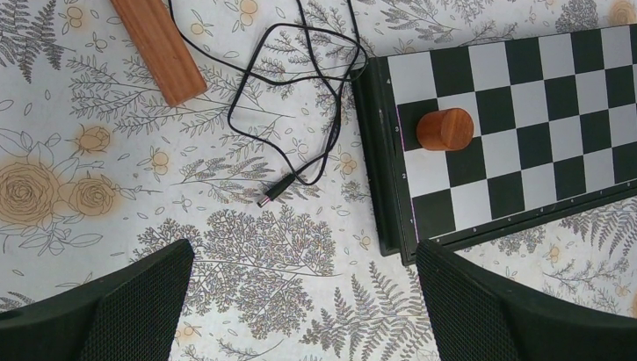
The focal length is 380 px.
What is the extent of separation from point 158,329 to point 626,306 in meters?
0.508

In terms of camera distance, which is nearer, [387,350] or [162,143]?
[162,143]

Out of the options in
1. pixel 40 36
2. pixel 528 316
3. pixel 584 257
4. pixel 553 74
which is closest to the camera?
pixel 528 316

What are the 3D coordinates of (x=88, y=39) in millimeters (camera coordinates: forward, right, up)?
(254, -156, 95)

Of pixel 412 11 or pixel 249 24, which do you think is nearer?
pixel 249 24

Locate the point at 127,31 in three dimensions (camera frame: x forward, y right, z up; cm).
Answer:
(26.0, -13.2, 10.3)

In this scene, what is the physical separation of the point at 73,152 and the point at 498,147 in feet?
1.049

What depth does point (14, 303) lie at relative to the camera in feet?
0.797

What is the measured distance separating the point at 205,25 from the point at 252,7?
3.8 centimetres

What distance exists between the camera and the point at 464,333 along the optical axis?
10.3cm

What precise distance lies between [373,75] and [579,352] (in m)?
0.241

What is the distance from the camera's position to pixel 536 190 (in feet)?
1.068

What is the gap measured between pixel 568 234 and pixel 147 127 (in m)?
0.409

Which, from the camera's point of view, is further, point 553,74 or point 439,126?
point 553,74

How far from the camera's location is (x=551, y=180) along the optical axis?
33.0cm

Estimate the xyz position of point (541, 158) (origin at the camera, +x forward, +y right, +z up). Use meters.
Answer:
(0.326, 0.191, 0.019)

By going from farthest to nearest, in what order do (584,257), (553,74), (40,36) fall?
1. (584,257)
2. (553,74)
3. (40,36)

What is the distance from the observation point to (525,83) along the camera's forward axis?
1.044ft

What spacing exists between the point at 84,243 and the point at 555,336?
0.915 ft

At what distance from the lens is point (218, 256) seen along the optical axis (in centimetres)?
28.3

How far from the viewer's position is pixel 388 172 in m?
0.285

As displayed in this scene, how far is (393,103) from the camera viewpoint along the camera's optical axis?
0.282 meters

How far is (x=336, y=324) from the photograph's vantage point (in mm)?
314
